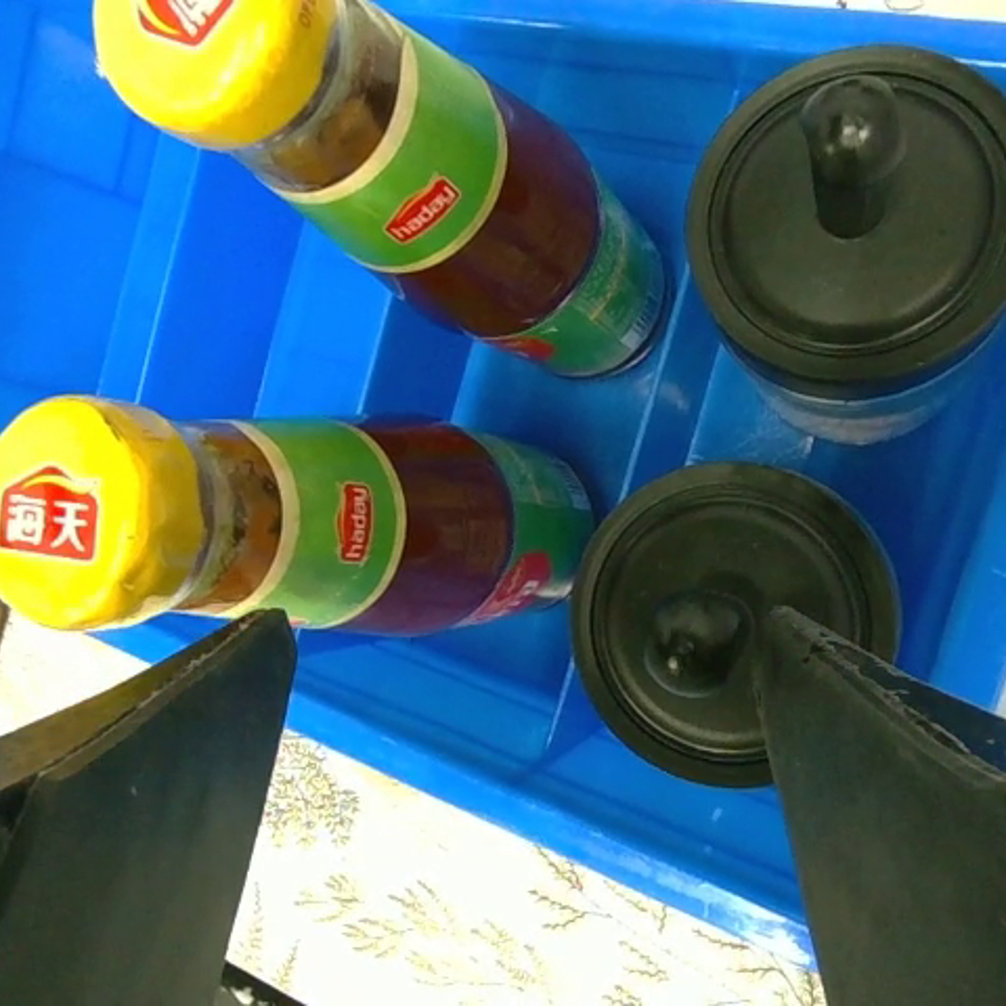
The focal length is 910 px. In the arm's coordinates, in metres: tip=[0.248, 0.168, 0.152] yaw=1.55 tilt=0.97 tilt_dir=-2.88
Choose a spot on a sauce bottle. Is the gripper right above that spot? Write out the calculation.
Sauce bottle: pixel (439, 177)
Going straight down, the gripper lands at: (580, 613)
Offset right in the image ~ -0.014 m
Offset up in the image ~ 0.077 m
Image right, in the arm's axes = (cos(yaw), sin(yaw)) = (cos(1.55), sin(1.55)) = (0.021, 1.000)
Image up, in the arm's axes = (-sin(yaw), cos(yaw)) = (-1.000, 0.021)
Move = offset right * image right + offset up * image up = -0.014 * (0.021, 1.000) + 0.077 * (-1.000, 0.021) = (-0.077, -0.012) m
Goal = tip + move = (0.248, 0.168) + (-0.077, -0.012) = (0.171, 0.156) m
Distance to move = sqrt((-0.077)**2 + (-0.012)**2) = 0.078 m
Lined up (within 0.02 m)? 0.078 >= 0.02, so no
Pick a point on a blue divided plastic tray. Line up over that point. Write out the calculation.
Blue divided plastic tray: pixel (118, 277)
Going straight down, the gripper lands at: (580, 613)
Offset right in the image ~ -0.232 m
Offset up in the image ~ 0.124 m
Image right, in the arm's axes = (cos(yaw), sin(yaw)) = (cos(1.55), sin(1.55)) = (0.021, 1.000)
Image up, in the arm's axes = (-sin(yaw), cos(yaw)) = (-1.000, 0.021)
Move = offset right * image right + offset up * image up = -0.232 * (0.021, 1.000) + 0.124 * (-1.000, 0.021) = (-0.129, -0.229) m
Goal = tip + move = (0.248, 0.168) + (-0.129, -0.229) = (0.119, -0.061) m
Distance to move = sqrt((-0.129)**2 + (-0.229)**2) = 0.263 m
Lined up already (within 0.02 m)? 0.263 >= 0.02, so no
